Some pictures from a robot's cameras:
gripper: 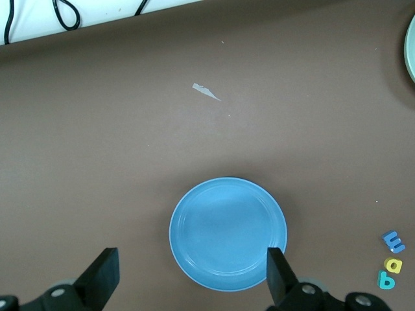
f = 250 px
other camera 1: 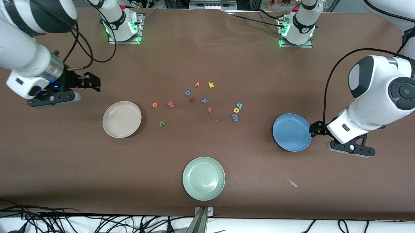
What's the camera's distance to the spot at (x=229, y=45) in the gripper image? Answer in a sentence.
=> I'd say 16.8 inches.
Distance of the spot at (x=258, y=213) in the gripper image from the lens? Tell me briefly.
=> About 17.1 inches from the camera.
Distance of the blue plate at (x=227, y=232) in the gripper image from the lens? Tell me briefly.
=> Roughly 17.3 inches from the viewpoint.
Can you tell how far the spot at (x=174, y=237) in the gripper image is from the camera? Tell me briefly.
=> Around 17.0 inches.
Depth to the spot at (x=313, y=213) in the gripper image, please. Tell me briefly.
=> Around 17.3 inches.
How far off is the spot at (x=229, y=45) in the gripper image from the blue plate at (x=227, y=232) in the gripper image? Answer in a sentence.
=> It's about 12.7 inches.
